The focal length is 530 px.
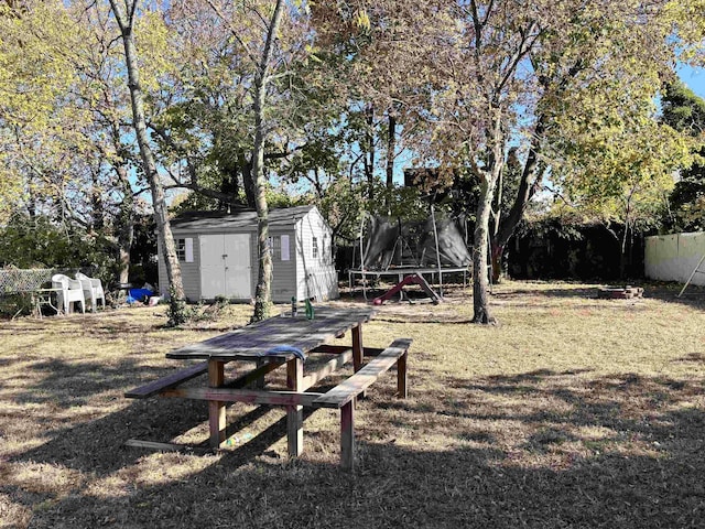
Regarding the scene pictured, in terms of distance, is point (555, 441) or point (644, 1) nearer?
point (555, 441)

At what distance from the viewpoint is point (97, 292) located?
13.0 metres

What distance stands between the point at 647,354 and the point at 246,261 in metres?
9.79

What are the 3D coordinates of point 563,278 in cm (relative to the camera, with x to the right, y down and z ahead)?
(729, 48, 1844)

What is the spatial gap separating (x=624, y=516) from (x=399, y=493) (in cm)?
105

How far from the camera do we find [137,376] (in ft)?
17.8

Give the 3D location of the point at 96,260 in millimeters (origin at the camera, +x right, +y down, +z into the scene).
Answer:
(-6828, -103, 14219)

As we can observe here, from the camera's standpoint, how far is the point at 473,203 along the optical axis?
59.6ft

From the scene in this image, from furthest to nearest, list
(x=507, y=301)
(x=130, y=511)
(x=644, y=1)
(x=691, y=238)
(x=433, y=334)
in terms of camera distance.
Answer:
(x=691, y=238) > (x=507, y=301) > (x=644, y=1) > (x=433, y=334) > (x=130, y=511)

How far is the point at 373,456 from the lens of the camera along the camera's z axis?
10.6 feet

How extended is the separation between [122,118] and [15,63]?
12.4ft

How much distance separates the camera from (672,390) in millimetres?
4527

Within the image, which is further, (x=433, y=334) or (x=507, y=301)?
(x=507, y=301)

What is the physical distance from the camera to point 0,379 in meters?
5.52

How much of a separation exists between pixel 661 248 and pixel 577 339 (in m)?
11.5

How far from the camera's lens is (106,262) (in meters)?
14.4

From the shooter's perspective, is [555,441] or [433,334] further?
[433,334]

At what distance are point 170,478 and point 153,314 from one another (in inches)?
345

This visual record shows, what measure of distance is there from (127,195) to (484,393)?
44.3ft

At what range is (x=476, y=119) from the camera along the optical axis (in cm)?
841

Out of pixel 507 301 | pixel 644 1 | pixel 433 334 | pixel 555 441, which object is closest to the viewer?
pixel 555 441

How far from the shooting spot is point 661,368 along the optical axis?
5332mm

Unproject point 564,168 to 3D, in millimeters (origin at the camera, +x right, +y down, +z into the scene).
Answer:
(4808, -2186, 12094)
